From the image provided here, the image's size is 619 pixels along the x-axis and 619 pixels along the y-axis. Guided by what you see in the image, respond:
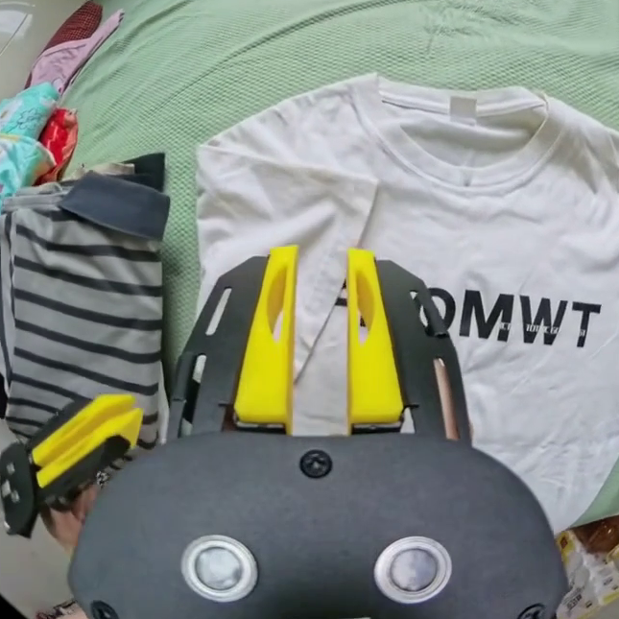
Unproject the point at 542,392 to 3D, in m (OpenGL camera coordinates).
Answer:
(0.260, -0.108, -0.231)

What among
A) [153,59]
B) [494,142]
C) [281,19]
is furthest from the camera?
[153,59]

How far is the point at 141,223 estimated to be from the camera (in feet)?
0.825

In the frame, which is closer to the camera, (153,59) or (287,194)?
(287,194)

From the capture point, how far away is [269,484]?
4.8cm

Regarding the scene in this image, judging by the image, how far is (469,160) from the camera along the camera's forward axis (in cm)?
23.1

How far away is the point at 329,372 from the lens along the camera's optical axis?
12.30 inches

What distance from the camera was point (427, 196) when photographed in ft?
0.825

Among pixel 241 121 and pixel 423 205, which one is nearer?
pixel 423 205

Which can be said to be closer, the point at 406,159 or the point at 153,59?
the point at 406,159

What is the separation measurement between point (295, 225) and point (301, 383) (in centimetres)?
18.7

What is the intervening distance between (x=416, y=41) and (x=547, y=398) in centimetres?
48.5

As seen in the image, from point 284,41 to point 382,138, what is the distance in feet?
0.796

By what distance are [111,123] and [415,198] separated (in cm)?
62.1

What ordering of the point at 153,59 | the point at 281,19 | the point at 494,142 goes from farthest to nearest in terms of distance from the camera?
the point at 153,59, the point at 281,19, the point at 494,142

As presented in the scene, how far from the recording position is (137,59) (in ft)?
1.188

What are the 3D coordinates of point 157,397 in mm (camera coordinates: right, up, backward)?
(-202, -124, -325)

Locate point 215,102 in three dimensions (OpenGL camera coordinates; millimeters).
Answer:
(-147, 298, -306)

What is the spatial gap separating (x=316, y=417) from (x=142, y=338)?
9.05 inches

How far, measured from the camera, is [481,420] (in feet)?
0.852

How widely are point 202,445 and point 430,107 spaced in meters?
0.342

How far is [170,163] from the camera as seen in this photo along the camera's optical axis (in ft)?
1.097

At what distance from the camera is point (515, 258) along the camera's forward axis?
22.9 cm
